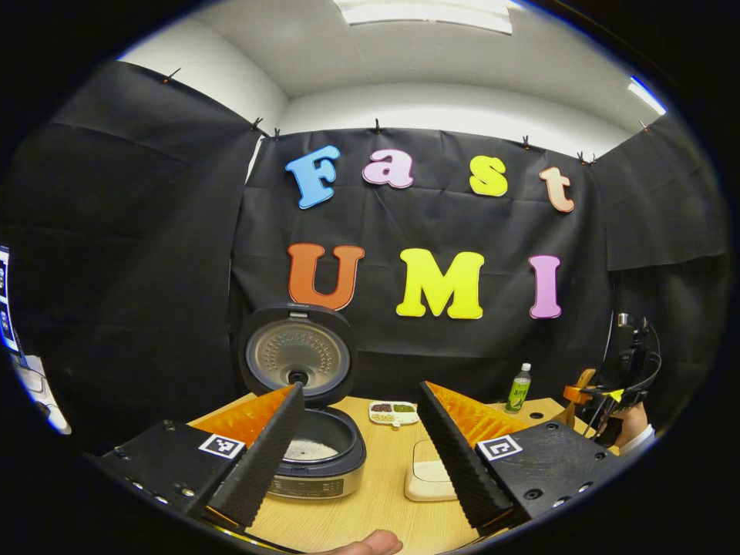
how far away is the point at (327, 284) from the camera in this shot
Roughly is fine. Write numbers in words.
ninety-nine centimetres
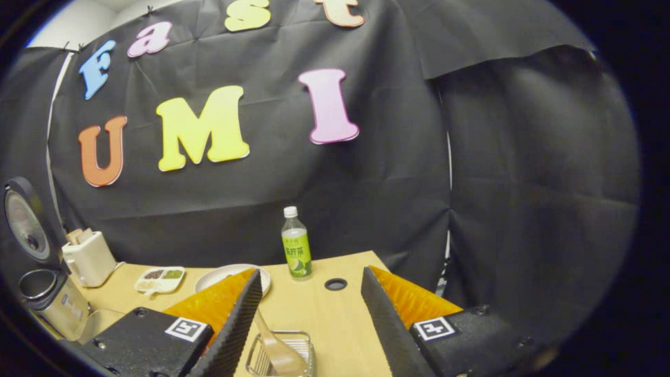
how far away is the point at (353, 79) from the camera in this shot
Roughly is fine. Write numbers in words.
seventy-four centimetres
